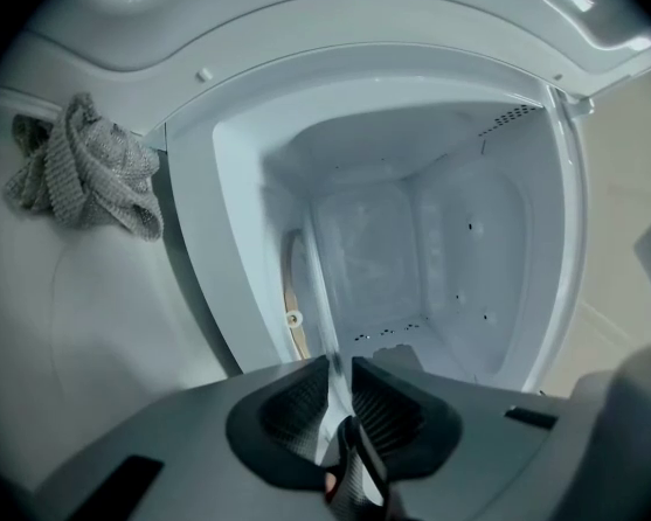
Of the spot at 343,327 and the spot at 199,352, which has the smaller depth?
The spot at 199,352

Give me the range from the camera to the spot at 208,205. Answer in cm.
Roughly 6.7 centimeters

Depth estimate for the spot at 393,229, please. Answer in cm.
Roughly 30.4 centimeters

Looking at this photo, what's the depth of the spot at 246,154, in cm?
Roughly 8.5 centimeters

